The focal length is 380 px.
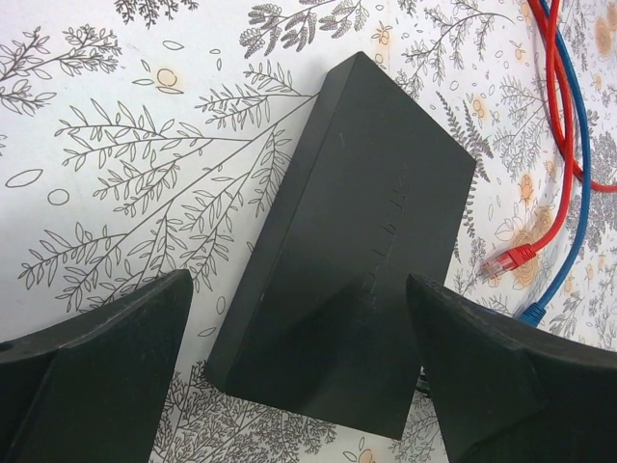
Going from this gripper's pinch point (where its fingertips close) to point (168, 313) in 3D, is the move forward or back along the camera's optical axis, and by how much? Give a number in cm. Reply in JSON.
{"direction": "back", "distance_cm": 2.4}

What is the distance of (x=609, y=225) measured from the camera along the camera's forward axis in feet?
1.27

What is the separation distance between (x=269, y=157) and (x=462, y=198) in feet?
0.36

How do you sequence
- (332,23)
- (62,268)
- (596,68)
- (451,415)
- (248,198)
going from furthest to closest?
(596,68)
(332,23)
(248,198)
(62,268)
(451,415)

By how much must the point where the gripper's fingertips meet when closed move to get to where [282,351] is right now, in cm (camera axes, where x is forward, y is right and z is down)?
(-0.4, -0.6, 2.7)

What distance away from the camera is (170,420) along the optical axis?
14.9 cm

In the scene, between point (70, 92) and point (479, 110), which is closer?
point (70, 92)

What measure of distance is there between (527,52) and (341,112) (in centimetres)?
24.0

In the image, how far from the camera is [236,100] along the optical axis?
16.8 centimetres

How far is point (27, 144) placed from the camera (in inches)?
4.98

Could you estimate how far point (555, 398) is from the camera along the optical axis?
6.2 cm

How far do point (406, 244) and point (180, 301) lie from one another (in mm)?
108

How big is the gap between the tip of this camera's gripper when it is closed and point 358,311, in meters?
0.04

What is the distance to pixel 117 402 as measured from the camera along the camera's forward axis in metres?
0.09

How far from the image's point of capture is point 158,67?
15.0 centimetres

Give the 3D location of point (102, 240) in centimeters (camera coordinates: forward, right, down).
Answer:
(13.8, -7.3, 0.2)

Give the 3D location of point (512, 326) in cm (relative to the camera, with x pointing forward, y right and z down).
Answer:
(9.1, 5.1, 2.2)

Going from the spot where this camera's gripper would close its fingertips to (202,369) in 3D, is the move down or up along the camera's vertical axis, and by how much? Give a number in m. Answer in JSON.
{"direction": "down", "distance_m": 0.038}

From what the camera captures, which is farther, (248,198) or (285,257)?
(248,198)

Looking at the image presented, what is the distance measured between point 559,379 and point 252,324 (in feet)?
0.33

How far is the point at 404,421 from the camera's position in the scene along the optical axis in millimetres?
182

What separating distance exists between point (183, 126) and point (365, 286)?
0.10 m

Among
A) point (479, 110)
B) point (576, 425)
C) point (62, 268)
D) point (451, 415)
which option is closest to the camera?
point (576, 425)

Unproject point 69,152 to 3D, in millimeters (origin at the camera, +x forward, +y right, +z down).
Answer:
(133, -82, -29)

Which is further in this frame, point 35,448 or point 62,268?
point 62,268

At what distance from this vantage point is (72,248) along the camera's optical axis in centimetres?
13.3

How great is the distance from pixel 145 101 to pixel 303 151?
6.8cm
